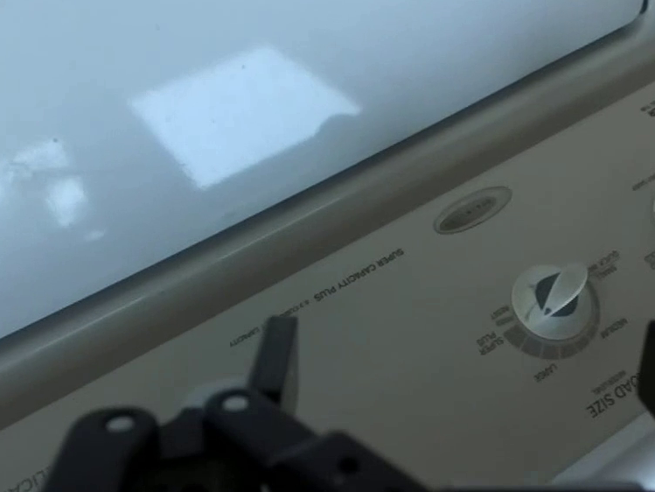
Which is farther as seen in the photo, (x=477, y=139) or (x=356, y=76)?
(x=477, y=139)

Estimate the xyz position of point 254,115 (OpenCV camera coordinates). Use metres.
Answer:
(-0.034, -0.061, 0.305)

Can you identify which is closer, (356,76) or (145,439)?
(145,439)

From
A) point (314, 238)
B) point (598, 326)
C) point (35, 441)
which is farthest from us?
point (314, 238)

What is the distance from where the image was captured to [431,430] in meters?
0.28

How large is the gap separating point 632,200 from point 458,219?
0.09 metres

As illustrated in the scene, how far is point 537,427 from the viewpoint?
0.28 metres

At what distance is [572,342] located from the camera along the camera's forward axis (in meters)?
0.30

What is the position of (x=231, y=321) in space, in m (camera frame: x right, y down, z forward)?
(-0.046, 0.037, 0.311)

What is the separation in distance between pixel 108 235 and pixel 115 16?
0.315 ft

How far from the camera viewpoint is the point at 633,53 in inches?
15.74

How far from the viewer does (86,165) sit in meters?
0.28

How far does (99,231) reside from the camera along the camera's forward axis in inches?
11.67

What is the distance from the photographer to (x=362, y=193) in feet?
1.14

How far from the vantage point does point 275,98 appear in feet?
1.00

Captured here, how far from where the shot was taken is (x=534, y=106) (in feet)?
1.23

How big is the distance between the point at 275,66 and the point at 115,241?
11.0 cm

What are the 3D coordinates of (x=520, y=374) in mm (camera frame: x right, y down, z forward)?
(90, 60, 294)

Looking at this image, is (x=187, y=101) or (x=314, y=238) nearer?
(x=187, y=101)

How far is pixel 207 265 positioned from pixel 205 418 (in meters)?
0.22

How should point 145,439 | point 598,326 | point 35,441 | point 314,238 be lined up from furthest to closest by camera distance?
1. point 314,238
2. point 598,326
3. point 35,441
4. point 145,439

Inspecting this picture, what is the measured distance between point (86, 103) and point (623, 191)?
26.9 centimetres

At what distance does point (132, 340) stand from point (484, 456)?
17.7 cm
